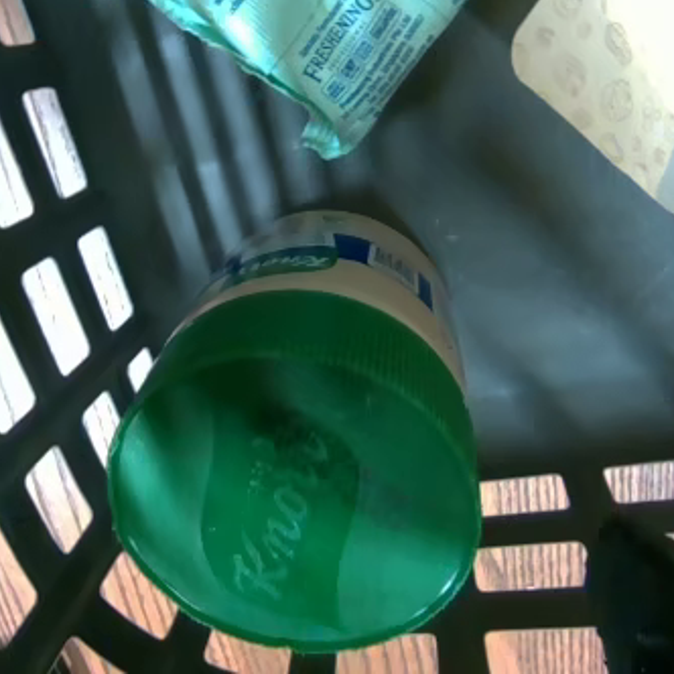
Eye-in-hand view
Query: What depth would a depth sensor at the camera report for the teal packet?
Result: 12.9 cm
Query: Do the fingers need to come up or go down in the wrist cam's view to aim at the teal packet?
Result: Up
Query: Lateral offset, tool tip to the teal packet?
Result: Right 1.0 cm
